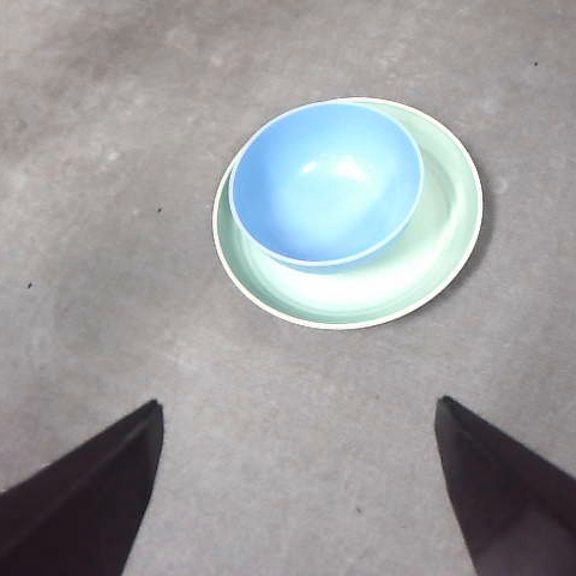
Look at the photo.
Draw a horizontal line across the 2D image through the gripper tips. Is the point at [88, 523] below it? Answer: yes
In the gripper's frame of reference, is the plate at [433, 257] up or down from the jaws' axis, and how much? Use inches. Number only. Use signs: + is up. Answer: -2.0
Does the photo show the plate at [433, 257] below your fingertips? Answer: no
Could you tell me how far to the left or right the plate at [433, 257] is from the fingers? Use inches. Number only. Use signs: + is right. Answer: 3.9
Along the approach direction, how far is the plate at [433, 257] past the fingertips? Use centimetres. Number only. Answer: 27.3
